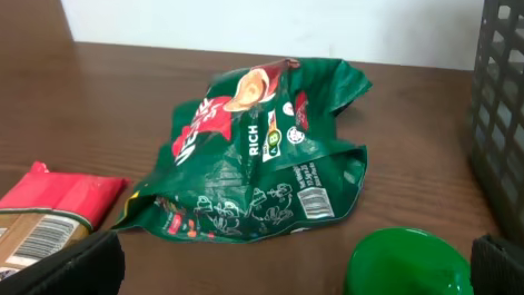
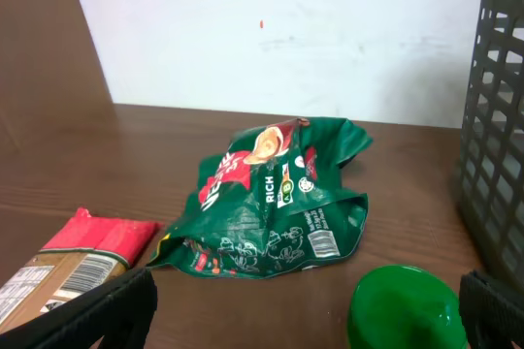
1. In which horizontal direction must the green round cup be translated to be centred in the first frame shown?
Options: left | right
left
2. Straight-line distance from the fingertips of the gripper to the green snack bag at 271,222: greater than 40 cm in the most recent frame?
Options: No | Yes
No
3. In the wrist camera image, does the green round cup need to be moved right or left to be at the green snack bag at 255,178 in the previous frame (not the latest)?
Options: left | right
left
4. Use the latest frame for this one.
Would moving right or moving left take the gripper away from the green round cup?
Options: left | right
left
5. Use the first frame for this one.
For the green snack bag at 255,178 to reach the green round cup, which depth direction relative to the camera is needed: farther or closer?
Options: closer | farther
closer
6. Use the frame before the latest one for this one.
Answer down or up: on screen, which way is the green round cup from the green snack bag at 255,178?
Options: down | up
down
